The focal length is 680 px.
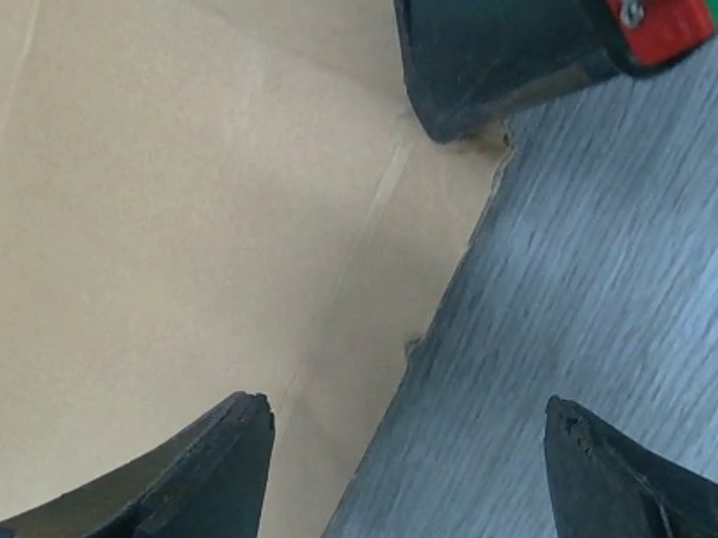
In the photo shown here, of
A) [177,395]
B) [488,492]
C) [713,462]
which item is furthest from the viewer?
[177,395]

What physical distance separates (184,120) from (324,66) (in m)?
0.05

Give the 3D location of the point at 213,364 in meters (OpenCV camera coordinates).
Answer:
(-0.044, 0.029, 0.210)

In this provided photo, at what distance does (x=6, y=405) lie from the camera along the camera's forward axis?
0.802 feet

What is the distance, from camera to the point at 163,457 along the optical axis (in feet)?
0.35

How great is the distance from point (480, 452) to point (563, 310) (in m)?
0.05

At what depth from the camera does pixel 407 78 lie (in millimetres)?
138

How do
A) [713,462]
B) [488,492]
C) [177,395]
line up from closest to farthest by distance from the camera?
[713,462] < [488,492] < [177,395]

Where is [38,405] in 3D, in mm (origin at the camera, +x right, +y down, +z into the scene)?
(-109, 47, 239)

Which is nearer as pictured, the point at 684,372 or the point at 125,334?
the point at 684,372

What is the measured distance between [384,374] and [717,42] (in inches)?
4.58

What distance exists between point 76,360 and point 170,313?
4.2 cm

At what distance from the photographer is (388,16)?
0.18 m

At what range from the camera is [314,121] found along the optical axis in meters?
0.19

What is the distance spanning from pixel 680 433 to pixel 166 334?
0.15 meters

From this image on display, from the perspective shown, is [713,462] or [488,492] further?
[488,492]

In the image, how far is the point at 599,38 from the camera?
61 millimetres

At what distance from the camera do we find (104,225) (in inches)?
8.66

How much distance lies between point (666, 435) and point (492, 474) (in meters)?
0.05

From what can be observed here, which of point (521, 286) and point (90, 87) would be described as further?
point (90, 87)

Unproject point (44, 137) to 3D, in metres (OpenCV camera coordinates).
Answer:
(-0.098, -0.040, 0.225)

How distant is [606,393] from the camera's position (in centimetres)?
16.7

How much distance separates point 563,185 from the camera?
167mm
